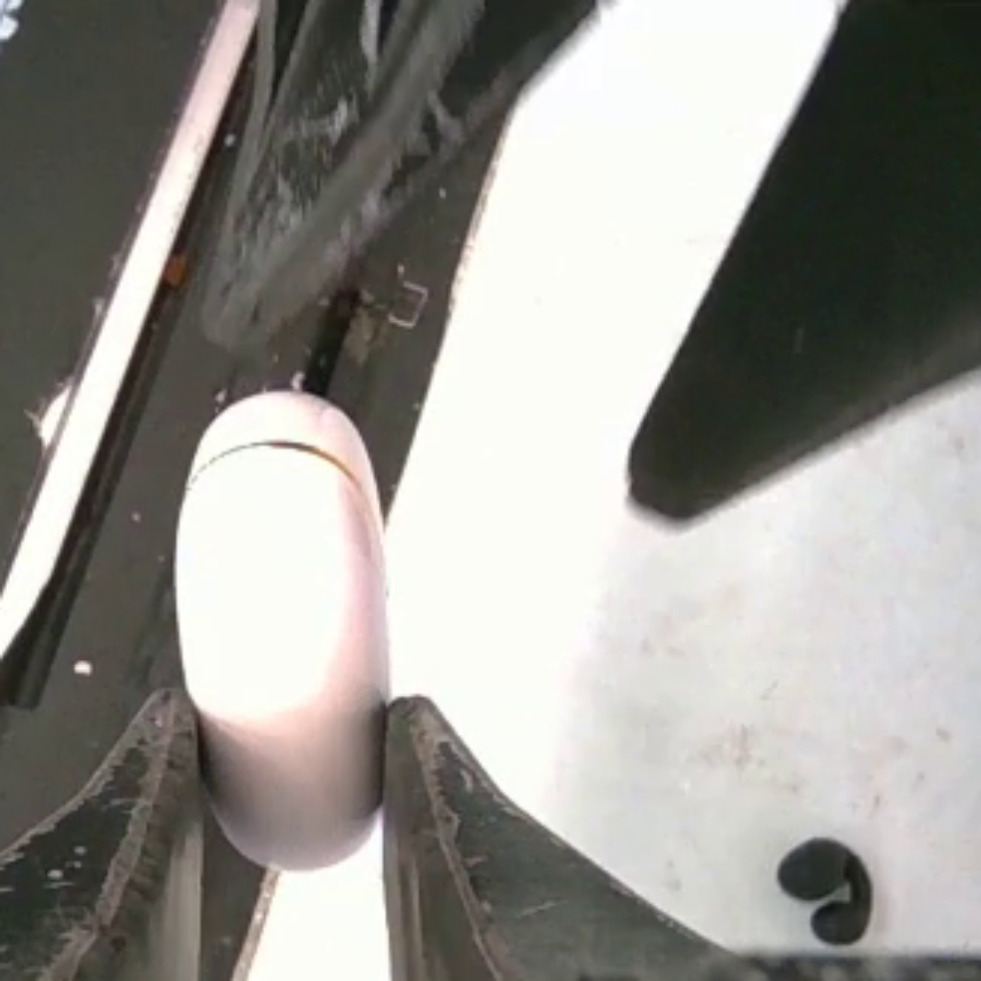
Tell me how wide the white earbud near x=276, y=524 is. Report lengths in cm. 2.2 centimeters.
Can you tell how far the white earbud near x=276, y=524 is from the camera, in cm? 13.3 centimeters.
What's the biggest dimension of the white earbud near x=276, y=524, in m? 0.054 meters.
